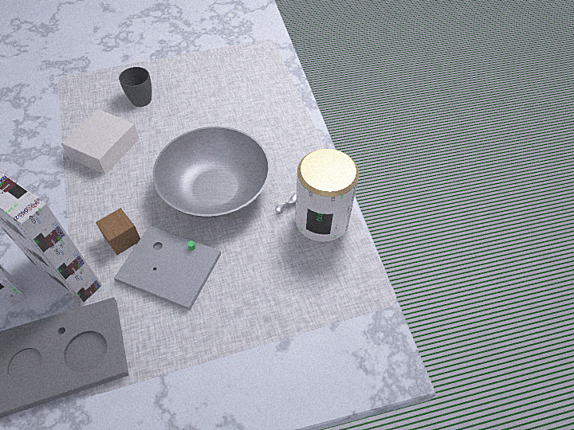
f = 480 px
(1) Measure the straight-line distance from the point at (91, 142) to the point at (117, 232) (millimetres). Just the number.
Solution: 172
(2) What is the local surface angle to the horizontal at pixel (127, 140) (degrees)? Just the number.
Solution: 90
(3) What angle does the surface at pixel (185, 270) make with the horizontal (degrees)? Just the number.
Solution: 0
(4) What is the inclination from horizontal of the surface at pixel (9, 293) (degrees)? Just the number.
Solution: 90
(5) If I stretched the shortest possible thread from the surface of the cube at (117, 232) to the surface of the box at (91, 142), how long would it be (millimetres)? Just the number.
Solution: 97
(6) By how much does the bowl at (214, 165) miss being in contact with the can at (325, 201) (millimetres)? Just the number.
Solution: 44
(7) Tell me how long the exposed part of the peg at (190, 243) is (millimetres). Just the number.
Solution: 10
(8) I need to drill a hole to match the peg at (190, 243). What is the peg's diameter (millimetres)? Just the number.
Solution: 9
